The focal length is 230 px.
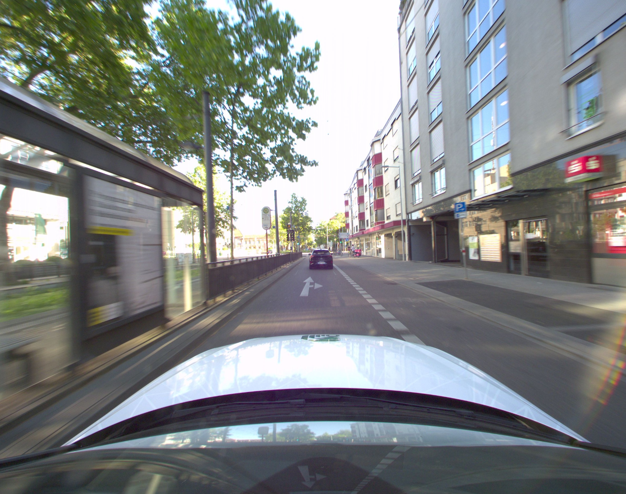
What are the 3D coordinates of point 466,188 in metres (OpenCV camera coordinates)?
(8.27, -3.10, 12.94)

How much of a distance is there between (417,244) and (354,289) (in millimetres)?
14581

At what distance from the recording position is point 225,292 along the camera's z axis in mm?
6348

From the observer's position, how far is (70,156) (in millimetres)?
2476

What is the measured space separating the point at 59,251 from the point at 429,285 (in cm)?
5658

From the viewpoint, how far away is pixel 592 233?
7641 millimetres

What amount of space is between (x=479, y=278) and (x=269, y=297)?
8.28 m

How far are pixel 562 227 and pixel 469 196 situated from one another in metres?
5.17

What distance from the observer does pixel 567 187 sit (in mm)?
7902

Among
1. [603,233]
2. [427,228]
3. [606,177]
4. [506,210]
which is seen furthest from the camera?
[427,228]

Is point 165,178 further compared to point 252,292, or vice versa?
point 252,292

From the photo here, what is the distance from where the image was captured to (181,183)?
4425 mm

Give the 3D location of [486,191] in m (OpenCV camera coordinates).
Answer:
(8.51, -2.68, 11.80)

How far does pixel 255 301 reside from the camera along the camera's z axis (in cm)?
653

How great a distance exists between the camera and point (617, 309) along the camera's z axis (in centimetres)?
477

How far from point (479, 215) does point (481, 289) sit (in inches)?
245

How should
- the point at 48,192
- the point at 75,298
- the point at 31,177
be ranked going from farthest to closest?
the point at 48,192 → the point at 31,177 → the point at 75,298

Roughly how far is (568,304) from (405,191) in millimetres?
17302

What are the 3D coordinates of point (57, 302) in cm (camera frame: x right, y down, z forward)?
(-853, 185, 768)

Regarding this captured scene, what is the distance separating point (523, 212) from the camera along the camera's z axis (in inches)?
376

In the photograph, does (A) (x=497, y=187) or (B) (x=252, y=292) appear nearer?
(B) (x=252, y=292)

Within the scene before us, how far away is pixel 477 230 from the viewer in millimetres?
12397

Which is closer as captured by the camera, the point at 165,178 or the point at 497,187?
the point at 165,178
